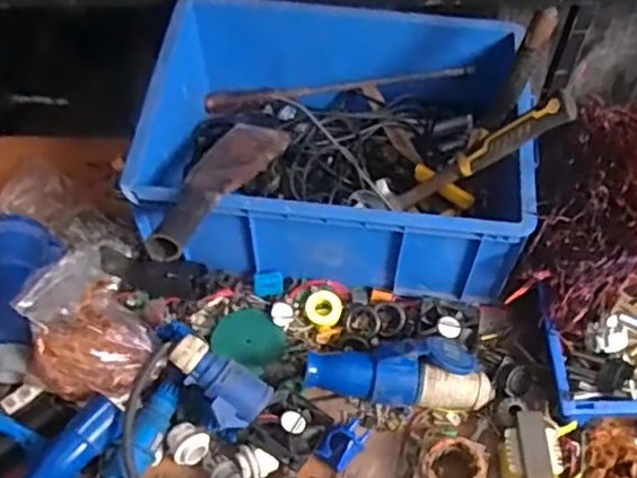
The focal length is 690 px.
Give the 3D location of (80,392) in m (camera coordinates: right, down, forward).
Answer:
(-0.266, 0.175, 0.777)

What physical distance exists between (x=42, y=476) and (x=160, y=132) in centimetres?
42.5

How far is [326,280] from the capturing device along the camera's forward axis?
36.46 inches

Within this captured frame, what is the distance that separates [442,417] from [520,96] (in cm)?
41.6

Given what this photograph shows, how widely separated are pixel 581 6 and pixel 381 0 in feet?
1.006

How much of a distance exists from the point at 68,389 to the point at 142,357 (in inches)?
3.61

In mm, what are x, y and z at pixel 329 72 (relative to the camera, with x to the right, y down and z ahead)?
(19, -241, 1065)

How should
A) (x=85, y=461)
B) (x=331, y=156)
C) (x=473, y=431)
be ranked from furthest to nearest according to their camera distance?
1. (x=331, y=156)
2. (x=473, y=431)
3. (x=85, y=461)

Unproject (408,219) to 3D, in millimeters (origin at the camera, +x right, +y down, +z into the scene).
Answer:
(106, -20, 806)

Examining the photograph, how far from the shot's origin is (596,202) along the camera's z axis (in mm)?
800

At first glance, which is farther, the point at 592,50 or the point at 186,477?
the point at 592,50

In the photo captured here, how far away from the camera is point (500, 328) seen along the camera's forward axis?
91.2 centimetres

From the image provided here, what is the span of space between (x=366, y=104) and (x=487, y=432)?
20.42 inches

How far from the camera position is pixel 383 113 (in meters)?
1.029

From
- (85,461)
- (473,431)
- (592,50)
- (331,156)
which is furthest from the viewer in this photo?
(592,50)

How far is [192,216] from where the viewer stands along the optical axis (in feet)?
2.420

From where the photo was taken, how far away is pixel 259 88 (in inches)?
44.10

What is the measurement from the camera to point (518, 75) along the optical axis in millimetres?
866

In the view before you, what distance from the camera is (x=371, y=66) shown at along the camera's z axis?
3.423 ft

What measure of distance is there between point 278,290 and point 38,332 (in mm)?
302

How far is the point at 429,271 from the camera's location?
889 mm

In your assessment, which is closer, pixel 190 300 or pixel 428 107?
pixel 190 300
